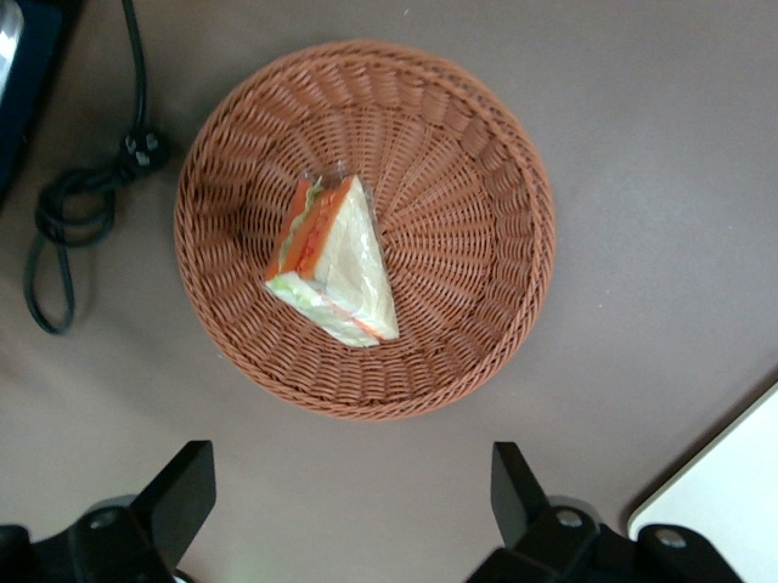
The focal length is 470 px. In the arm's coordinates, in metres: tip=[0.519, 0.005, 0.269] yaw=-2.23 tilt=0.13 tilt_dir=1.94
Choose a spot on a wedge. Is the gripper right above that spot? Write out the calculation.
Wedge: pixel (331, 265)
Spot straight below the gripper: (395, 278)
Gap right in the picture ≈ -0.036 m
Gap up in the picture ≈ 0.033 m
Picture right, in the arm's axes = (cos(yaw), sin(yaw)) = (cos(-2.23), sin(-2.23)) = (-0.612, -0.790)
Picture up, in the arm's axes = (-sin(yaw), cos(yaw)) = (0.790, -0.612)
Move = gap right × picture right + gap up × picture up = -0.036 × (-0.612, -0.790) + 0.033 × (0.790, -0.612) = (0.048, 0.008) m
Goal = tip + move = (0.519, 0.005) + (0.048, 0.008) = (0.567, 0.013) m
Length of the move = √(0.048² + 0.008²) = 0.049 m
Lined up (within 0.02 m)? 0.049 ≥ 0.02, so no
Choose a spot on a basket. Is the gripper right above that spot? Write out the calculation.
Basket: pixel (474, 207)
Spot straight below the gripper: (395, 278)
Gap right in the picture ≈ 0.065 m
Gap up in the picture ≈ 0.060 m
Picture right, in the arm's axes = (cos(yaw), sin(yaw)) = (cos(-2.23), sin(-2.23)) = (-0.612, -0.790)
Picture up, in the arm's axes = (-sin(yaw), cos(yaw)) = (0.790, -0.612)
Move = gap right × picture right + gap up × picture up = 0.065 × (-0.612, -0.790) + 0.060 × (0.790, -0.612) = (0.008, -0.088) m
Goal = tip + move = (0.519, 0.005) + (0.008, -0.088) = (0.527, -0.083) m
Length of the move = √(0.008² + (-0.088)²) = 0.088 m
Lined up (within 0.02 m)? 0.088 ≥ 0.02, so no
